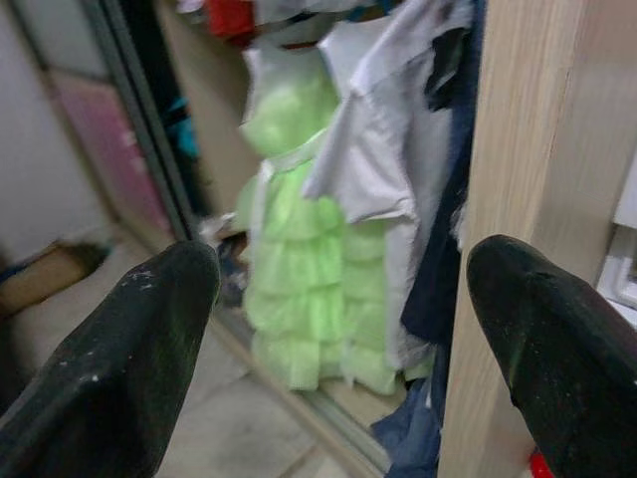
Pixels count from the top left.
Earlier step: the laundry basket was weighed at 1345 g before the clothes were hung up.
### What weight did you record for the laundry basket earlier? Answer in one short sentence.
The laundry basket weighed 1345 g.

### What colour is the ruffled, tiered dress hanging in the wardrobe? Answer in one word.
Green

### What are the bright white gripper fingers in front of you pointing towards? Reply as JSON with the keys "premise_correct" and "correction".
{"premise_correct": false, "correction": "The gripper fingers are black, not bright white."}

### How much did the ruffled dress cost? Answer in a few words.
Can't tell from the photo.

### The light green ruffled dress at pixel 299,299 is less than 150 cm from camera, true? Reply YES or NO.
YES

